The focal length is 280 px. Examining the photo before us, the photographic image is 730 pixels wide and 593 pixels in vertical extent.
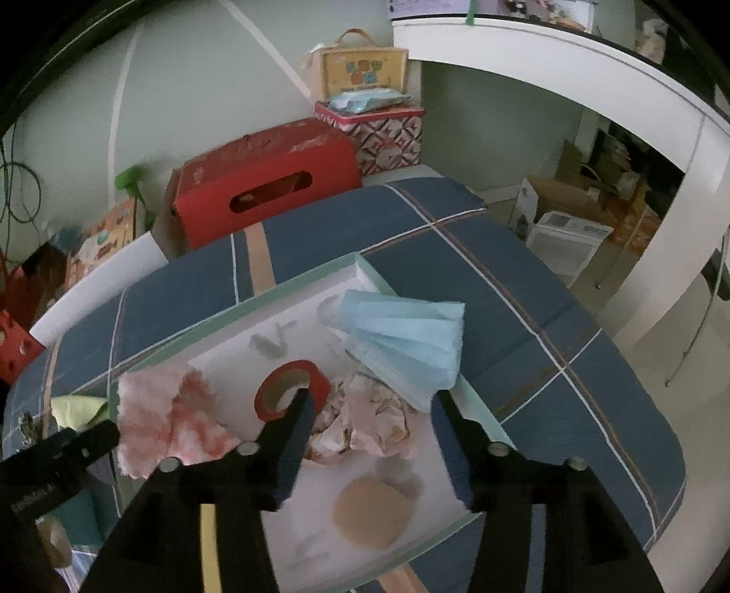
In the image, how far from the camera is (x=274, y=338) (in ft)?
0.787

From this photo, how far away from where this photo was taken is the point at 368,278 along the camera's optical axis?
10.00 inches

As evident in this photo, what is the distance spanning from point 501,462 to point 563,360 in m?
0.196

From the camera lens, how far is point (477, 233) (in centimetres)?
30.6

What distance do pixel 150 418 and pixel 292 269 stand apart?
209mm

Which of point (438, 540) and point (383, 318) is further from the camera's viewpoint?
point (383, 318)

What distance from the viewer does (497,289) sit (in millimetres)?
256

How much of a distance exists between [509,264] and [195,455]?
12.98 inches

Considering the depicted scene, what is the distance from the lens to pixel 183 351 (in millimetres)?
221

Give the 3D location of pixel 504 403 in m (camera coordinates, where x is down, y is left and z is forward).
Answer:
(0.063, -0.104, 0.194)

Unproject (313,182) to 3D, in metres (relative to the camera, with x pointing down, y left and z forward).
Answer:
(-0.246, 0.098, 0.444)

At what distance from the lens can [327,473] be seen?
177mm

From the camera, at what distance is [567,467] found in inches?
2.38

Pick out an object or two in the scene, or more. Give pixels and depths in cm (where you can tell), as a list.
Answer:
- fluffy pink cloth (160,411): 13.1 cm
- blue face mask (406,342): 18.5 cm
- red box (265,178): 40.5 cm
- crumpled pink fabric (374,420): 16.7 cm
- red tape roll (292,388)
- white desk (593,69)

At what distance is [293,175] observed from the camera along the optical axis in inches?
16.75

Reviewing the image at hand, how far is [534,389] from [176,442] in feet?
0.883

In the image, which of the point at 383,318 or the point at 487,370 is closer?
the point at 383,318

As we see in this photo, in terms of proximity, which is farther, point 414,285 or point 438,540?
point 414,285
